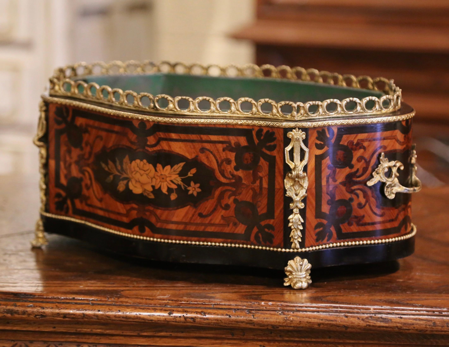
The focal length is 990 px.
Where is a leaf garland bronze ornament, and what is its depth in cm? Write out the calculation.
Location: (296, 183)
Edges: (295, 248), (297, 128)
Apparent size = √((297 - 295)² + (248 - 128)²) = 120 px
True size ≈ 11.6 cm
Distance from the camera = focal length × true size / apparent size = 990 × 11.6 / 120 = 95.7 cm
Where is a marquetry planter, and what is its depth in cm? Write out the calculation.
Location: (227, 164)
Edges: (41, 151), (419, 180)
Apparent size = √((419 - 41)² + (180 - 151)²) = 379 px
True size ≈ 38.0 cm
Distance from the camera = focal length × true size / apparent size = 990 × 38.0 / 379 = 99.3 cm
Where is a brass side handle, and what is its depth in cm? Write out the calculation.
Location: (394, 175)
Edges: (372, 176), (419, 178)
Apparent size = √((419 - 372)² + (178 - 176)²) = 47 px
True size ≈ 4.7 cm
Distance from the camera = focal length × true size / apparent size = 990 × 4.7 / 47 = 99.0 cm
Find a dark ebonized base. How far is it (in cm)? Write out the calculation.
Location: (228, 254)
Edges: (45, 229), (408, 254)
Apparent size = √((408 - 45)² + (254 - 229)²) = 364 px
True size ≈ 36.9 cm
Distance from the camera = focal length × true size / apparent size = 990 × 36.9 / 364 = 100.4 cm
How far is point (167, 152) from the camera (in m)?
0.986
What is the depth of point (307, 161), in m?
0.963
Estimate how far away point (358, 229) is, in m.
0.997
